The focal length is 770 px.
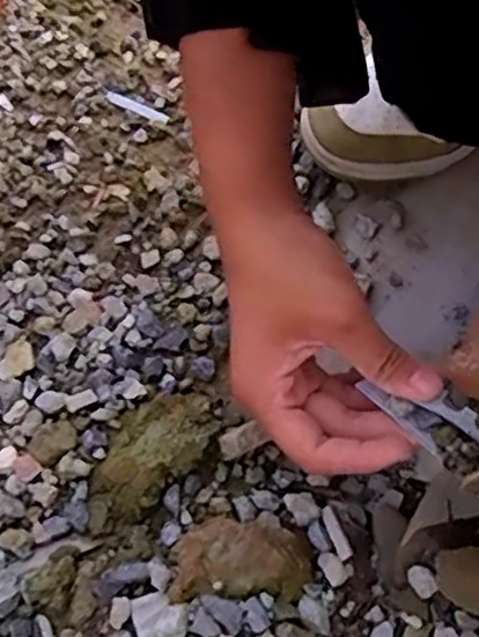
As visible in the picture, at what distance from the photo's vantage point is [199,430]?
43.1cm

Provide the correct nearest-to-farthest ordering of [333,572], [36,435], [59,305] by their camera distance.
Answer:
[333,572], [36,435], [59,305]

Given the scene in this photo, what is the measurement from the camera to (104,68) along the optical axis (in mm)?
593

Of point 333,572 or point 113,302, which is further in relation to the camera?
point 113,302

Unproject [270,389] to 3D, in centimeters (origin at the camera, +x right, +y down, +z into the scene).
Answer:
(1.3, 3.0, 33.3)

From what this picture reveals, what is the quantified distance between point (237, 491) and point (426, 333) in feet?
0.516

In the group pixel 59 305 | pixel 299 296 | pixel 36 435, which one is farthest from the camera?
pixel 59 305

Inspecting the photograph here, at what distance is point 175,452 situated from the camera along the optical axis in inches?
16.88

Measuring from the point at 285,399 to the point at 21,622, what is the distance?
0.187 meters

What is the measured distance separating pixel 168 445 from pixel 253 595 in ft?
0.318

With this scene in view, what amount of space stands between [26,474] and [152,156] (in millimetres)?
239

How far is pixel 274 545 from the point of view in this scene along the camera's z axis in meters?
0.388

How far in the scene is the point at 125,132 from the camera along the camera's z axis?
1.857 feet

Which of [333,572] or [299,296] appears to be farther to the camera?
[333,572]

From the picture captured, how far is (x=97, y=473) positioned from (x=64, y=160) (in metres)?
0.232

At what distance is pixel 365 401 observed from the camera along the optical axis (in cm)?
36.8

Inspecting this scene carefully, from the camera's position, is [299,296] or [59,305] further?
[59,305]

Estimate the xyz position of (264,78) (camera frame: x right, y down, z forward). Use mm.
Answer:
(11, -104, 337)

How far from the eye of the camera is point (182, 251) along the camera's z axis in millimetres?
519

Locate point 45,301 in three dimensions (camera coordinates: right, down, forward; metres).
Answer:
(-0.125, -0.011, 0.508)

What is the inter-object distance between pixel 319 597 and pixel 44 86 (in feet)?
1.371

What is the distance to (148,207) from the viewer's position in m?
0.535

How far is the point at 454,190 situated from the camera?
1.694ft
